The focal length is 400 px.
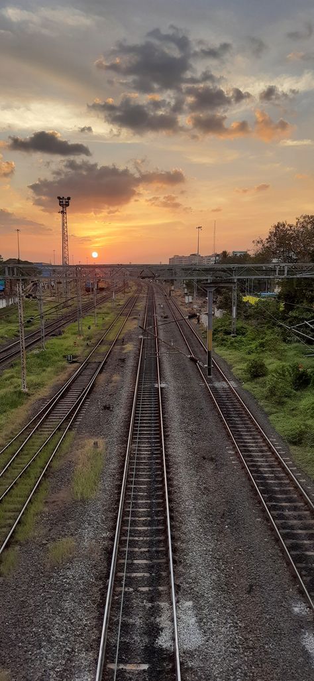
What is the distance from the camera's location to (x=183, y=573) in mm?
10336

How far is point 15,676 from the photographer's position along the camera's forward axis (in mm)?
7766

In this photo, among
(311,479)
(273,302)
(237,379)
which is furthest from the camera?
(273,302)

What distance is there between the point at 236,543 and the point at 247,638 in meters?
3.03

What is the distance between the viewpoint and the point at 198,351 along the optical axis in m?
37.7

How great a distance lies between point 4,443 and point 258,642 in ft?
45.2

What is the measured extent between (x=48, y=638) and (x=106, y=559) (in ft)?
8.16

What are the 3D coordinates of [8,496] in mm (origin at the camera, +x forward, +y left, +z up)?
(14039, 5235, -5468)

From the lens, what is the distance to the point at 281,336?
42.8 m

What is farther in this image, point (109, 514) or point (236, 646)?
point (109, 514)

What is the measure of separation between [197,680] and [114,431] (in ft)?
41.0

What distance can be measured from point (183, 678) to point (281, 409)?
1633 centimetres

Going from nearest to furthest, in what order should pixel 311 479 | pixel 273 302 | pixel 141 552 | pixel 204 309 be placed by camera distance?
pixel 141 552, pixel 311 479, pixel 273 302, pixel 204 309

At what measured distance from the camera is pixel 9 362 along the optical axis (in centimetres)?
3462

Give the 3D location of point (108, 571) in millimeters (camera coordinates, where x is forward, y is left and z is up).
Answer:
(10375, 1249, -5988)

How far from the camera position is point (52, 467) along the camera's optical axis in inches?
633

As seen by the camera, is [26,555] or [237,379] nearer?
[26,555]

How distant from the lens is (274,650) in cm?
823

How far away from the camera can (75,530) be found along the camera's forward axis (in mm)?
12094

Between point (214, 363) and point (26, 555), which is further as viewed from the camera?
point (214, 363)

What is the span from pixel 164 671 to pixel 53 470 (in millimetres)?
9229

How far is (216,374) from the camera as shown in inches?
1187

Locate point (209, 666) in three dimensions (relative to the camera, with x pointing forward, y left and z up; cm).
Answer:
(785, -104, -641)
